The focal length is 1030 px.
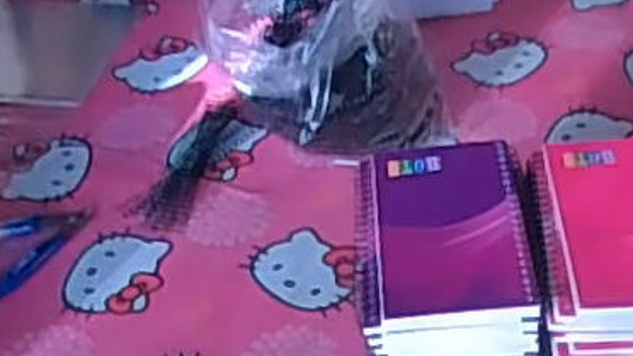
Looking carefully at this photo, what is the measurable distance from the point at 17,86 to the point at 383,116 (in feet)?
1.821

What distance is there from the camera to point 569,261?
20.80 inches

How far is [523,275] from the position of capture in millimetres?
526

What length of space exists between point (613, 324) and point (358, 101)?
0.350 metres

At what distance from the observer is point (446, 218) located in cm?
56.3

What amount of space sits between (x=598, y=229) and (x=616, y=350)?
6.5 centimetres

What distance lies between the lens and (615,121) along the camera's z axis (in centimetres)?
88.0

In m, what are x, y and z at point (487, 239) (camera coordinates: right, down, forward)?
(0.092, 0.033, 0.547)

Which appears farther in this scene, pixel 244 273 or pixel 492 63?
pixel 492 63

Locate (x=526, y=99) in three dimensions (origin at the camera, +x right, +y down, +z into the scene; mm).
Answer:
(187, -70, 909)

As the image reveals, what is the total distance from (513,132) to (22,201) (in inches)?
16.34

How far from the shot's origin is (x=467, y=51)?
0.984 m

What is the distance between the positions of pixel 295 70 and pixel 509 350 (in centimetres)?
30.0

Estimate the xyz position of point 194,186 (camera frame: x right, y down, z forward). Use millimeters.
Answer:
(-100, 7, 872)

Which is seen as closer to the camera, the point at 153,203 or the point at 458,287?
the point at 458,287

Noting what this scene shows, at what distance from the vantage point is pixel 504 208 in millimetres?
563

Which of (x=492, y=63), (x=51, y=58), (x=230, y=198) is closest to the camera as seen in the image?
(x=230, y=198)

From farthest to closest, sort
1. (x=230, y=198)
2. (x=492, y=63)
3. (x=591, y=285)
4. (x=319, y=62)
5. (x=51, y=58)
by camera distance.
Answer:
1. (x=51, y=58)
2. (x=492, y=63)
3. (x=230, y=198)
4. (x=319, y=62)
5. (x=591, y=285)

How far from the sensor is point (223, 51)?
0.762 m

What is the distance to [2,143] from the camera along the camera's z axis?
0.988 meters

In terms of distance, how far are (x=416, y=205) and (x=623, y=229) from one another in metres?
0.116

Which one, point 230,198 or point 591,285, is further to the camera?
point 230,198

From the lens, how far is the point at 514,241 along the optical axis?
543 millimetres
